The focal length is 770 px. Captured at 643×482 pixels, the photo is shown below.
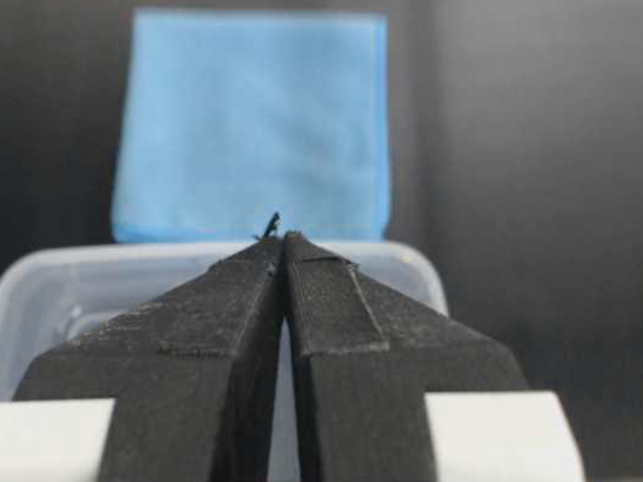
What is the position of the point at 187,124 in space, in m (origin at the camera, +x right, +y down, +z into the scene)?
(-0.078, -0.068, 0.443)

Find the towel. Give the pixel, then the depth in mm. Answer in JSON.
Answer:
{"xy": [252, 127], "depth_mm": 442}

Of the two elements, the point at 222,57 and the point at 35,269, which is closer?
the point at 35,269

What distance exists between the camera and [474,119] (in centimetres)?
45.9

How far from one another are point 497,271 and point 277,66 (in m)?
0.175

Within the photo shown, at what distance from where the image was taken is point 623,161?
0.448 meters

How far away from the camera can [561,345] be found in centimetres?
41.0

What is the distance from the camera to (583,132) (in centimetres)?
45.5

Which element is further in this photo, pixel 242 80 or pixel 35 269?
pixel 242 80

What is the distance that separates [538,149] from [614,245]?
0.069 m

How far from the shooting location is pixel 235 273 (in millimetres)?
124

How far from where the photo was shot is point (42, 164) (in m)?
0.447

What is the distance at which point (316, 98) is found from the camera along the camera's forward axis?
0.450 metres

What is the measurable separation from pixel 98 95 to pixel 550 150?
0.272m

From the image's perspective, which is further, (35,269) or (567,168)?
(567,168)

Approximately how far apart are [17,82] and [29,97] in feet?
0.046

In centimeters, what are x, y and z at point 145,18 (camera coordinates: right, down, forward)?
(-10.8, -13.7, 46.9)

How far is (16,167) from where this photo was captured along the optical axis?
0.446m
